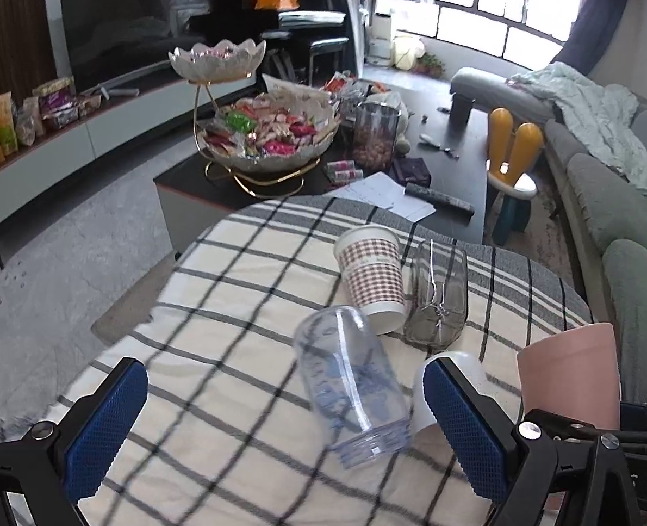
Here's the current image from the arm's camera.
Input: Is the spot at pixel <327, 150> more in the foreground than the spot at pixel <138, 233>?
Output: Yes.
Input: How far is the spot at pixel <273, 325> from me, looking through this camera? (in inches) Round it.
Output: Approximately 13 inches.
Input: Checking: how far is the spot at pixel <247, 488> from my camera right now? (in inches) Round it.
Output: Approximately 8 inches.
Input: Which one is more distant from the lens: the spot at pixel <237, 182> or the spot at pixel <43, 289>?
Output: The spot at pixel <43, 289>.
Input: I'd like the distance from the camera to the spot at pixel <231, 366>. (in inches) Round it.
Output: Approximately 11 inches.
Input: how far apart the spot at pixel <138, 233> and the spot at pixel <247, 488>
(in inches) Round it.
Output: Approximately 46 inches.
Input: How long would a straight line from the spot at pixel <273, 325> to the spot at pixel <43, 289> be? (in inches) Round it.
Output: Approximately 43 inches.
